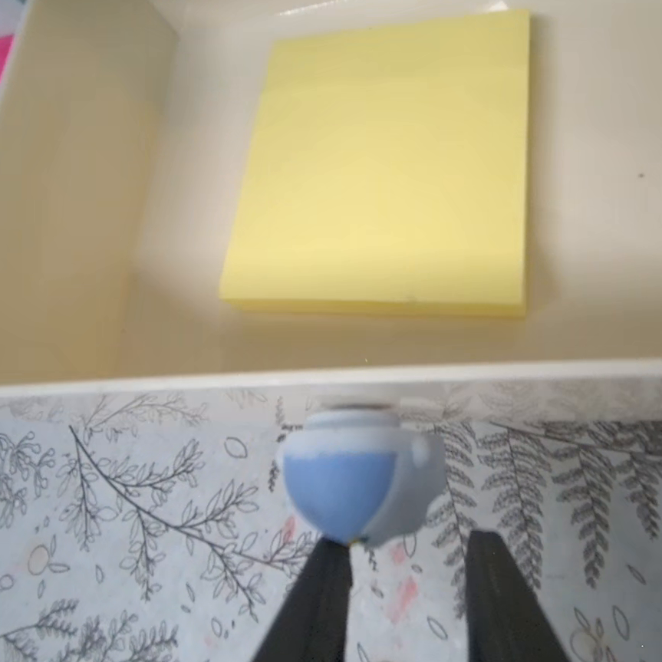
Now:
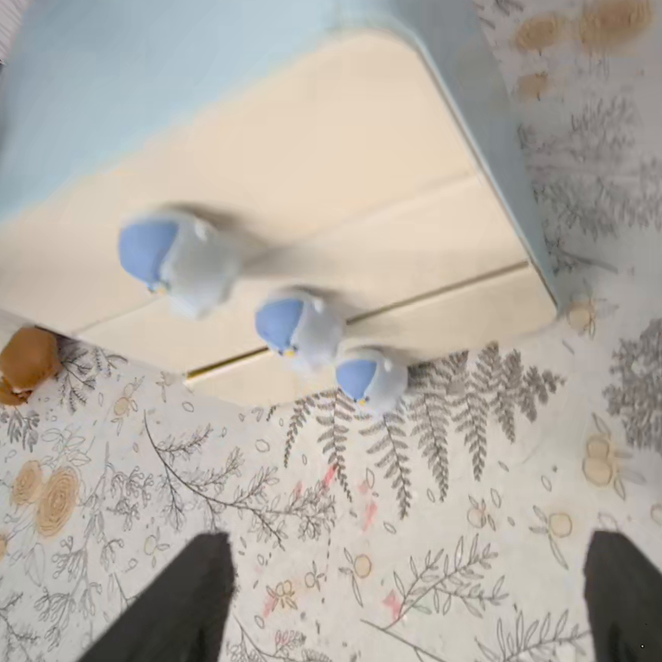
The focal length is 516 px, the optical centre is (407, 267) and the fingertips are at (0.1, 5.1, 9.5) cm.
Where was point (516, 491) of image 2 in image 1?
[657, 619]
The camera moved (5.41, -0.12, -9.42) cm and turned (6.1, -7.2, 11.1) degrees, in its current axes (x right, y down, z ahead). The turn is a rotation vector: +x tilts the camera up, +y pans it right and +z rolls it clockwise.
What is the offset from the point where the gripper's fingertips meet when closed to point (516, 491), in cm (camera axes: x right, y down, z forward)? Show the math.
In image 1: (657, 619)
Lens distortion: small
With the camera's turn undone = (657, 619) rotated by (-6.1, 7.2, -11.1) degrees = (851, 669)
Shift in x = 851 - 516 = 335 px
Pixels from centre = 851 - 407 = 444 px
Depth = (focal length × move right - pixels from centre × move ahead) / shift = (516 × 5.41 - 444 × (-9.42)) / 335 = (2791.56 - (-4182.48)) / 335 = 6974.04 / 335 = 20.8 cm
Right of the camera ≈ 4.4 cm
Down from the camera ≈ 8.4 cm
Offset = (right, down, depth) - fingertips = (4.4, 8.4, 20.8) - (0.1, 5.1, 9.5) = (4.3, 3.3, 11.3) cm
Would closing now pinch that exact spot? no
